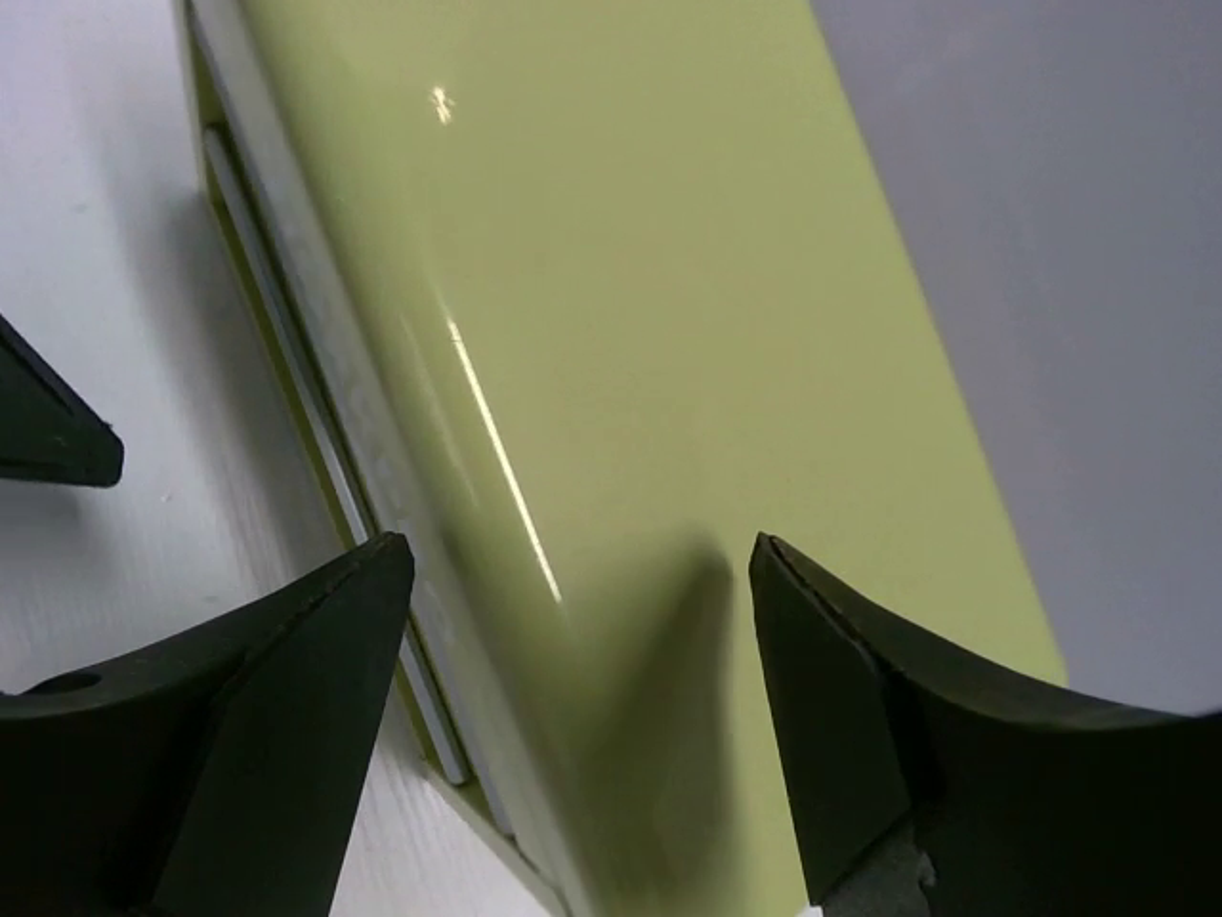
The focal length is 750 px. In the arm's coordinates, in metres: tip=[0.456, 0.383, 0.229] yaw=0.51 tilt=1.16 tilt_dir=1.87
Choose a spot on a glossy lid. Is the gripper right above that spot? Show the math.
Glossy lid: at (631, 287)
Spot straight below the gripper: (579, 553)
Error right in the picture ≈ 0.009 m
Error up in the picture ≈ 0.057 m
Picture right, in the arm's axes = (cos(yaw), sin(yaw)) = (cos(0.51), sin(0.51)) = (0.873, 0.488)
Picture up, in the arm's axes = (-sin(yaw), cos(yaw)) = (-0.488, 0.873)
Move = error right * picture right + error up * picture up = 0.009 * (0.873, 0.488) + 0.057 * (-0.488, 0.873) = (-0.020, 0.054) m
Target = tip + move = (0.456, 0.383) + (-0.020, 0.054) = (0.436, 0.437) m
Length of the move = sqrt((-0.020)^2 + 0.054^2) = 0.058 m
Lined up (within 0.02 m)? 0.058 >= 0.02, so no
